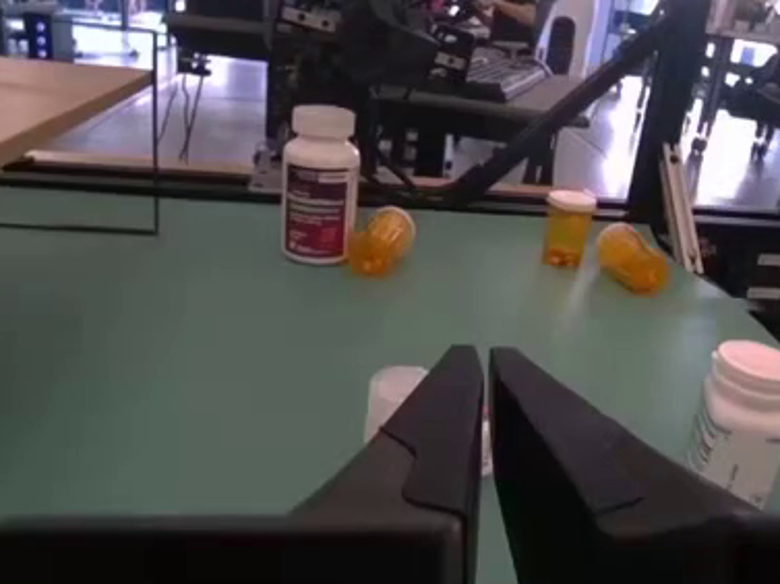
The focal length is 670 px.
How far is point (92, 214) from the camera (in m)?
0.640
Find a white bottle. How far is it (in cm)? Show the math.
Position in the image: (319, 201)
Endpoints: (320, 106), (320, 264)
Apparent size = 264 - 106 = 158 px
Real size ≈ 13.4 cm
Distance from the camera = focal length * real size / apparent size = 670 * 13.4 / 158 = 56.8 cm
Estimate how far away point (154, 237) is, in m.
0.611
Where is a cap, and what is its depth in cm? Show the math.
Position in the image: (323, 121)
Endpoints: (292, 122), (354, 122)
Apparent size = 354 - 292 = 62 px
Real size ≈ 5.1 cm
Distance from the camera = focal length * real size / apparent size = 670 * 5.1 / 62 = 55.1 cm
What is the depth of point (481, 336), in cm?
50.3
